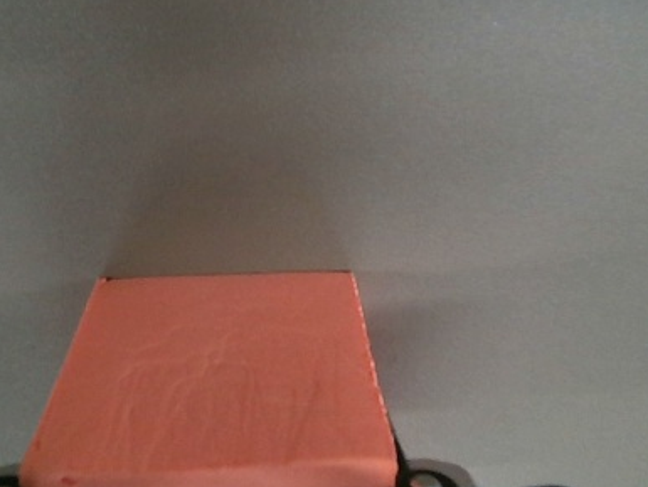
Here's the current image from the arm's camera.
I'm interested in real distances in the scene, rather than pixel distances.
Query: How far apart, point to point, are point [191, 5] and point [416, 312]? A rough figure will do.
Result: 92 mm
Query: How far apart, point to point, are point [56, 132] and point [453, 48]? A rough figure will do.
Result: 88 mm
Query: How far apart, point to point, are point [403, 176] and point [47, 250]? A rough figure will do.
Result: 85 mm
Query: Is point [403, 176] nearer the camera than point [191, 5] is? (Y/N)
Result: N
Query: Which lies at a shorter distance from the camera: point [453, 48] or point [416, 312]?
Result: Point [453, 48]
